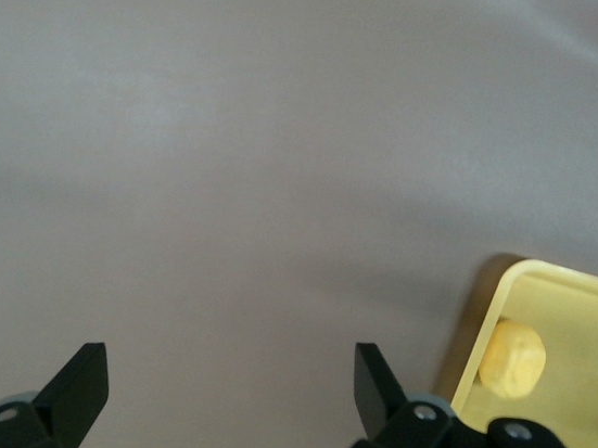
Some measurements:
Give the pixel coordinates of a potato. <510, 357>
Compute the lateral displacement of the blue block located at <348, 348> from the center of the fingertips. Not in the image
